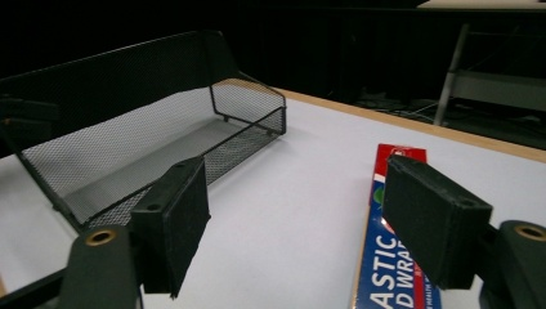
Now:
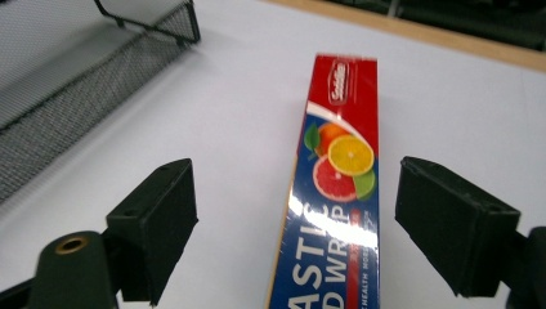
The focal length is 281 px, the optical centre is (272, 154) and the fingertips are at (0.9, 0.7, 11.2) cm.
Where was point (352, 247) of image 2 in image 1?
[416, 267]
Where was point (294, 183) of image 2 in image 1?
[368, 223]
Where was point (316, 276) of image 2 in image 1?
[389, 281]
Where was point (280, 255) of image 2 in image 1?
[361, 265]
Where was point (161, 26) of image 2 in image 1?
[258, 122]
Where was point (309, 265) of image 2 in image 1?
[384, 275]
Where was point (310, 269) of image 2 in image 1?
[385, 277]
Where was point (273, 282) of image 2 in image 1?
[357, 283]
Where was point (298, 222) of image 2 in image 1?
[373, 247]
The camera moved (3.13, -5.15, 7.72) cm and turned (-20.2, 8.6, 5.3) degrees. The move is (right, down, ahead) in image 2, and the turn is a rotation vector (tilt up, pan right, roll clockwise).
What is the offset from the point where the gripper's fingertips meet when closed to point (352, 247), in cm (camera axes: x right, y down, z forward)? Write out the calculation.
In image 1: (416, 267)
Lens distortion: small
With the camera's turn undone = (416, 267) rotated by (20.2, -8.6, -5.3) degrees = (363, 149)
Disparity in y = 149 − 247 = -98 px
Pixels from centre = 149 − 154 = -5 px
Depth = (focal length × move down − pixels from centre × move ahead) ÷ disparity = (281 × (-5.15) − (-5) × 7.72) ÷ (-98) = (-1447.15 − (-38.6)) ÷ (-98) = -1408.55 ÷ (-98) = 14.4 cm
Right of the camera = (x − centre x) × depth ÷ focal length = (352 − 272) × 14.4 ÷ 281 = 4.1 cm
Down from the camera = (y − centre y) × depth ÷ focal length = (247 − 154) × 14.4 ÷ 281 = 4.8 cm
Offset = (right, down, depth) − fingertips = (4.1, 4.8, 14.4) − (0.9, 0.7, 11.2) = (3.2, 4.1, 3.2) cm
Between the fingers? no
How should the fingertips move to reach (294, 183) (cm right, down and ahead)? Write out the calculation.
In image 1: (368, 223)
Lens distortion: small
With the camera's turn undone = (368, 223) rotated by (20.2, -8.6, -5.3) degrees = (322, 115)
Disparity in y = 115 − 183 = -68 px
Pixels from centre = 115 − 154 = -39 px
Depth = (focal length × move down − pixels from centre × move ahead) ÷ disparity = (281 × (-5.15) − (-39) × 7.72) ÷ (-68) = (-1447.15 − (-301.08)) ÷ (-68) = -1146.07 ÷ (-68) = 16.9 cm
Right of the camera = (x − centre x) × depth ÷ focal length = (294 − 272) × 16.9 ÷ 281 = 1.3 cm
Down from the camera = (y − centre y) × depth ÷ focal length = (183 − 154) × 16.9 ÷ 281 = 1.7 cm
Offset = (right, down, depth) − fingertips = (1.3, 1.7, 16.9) − (0.9, 0.7, 11.2) = (0.4, 1.0, 5.7) cm
Between the fingers? no
